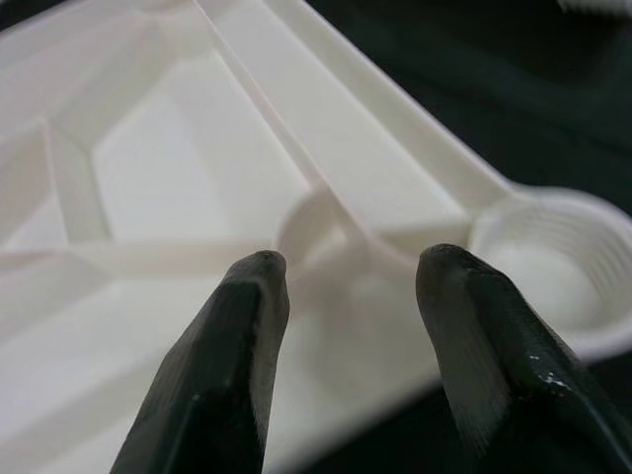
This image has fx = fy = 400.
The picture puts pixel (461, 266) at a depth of 0.080 m.
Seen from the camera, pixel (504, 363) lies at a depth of 0.061 m.
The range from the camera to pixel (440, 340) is 0.085 m.
